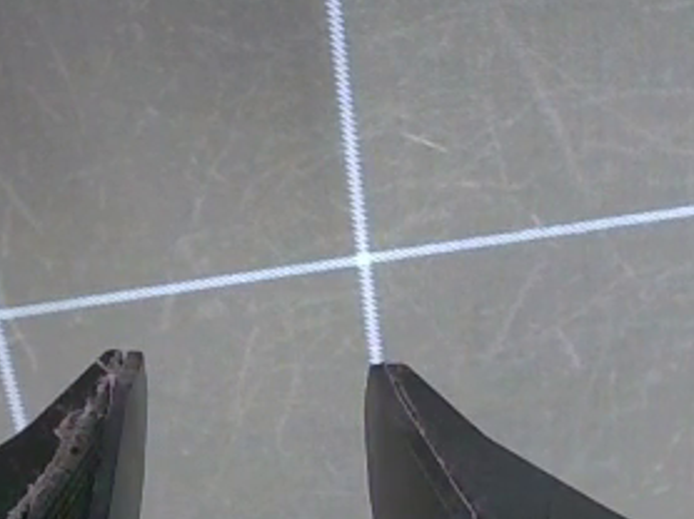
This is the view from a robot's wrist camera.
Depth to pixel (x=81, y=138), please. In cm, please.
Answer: roughly 25.4 cm
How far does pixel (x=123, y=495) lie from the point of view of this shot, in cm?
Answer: roughly 12.0 cm
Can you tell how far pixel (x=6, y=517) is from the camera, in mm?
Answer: roughly 82 mm
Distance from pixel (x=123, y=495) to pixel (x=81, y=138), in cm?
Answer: roughly 15.3 cm
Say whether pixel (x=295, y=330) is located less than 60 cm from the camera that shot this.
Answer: yep
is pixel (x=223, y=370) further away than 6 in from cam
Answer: yep
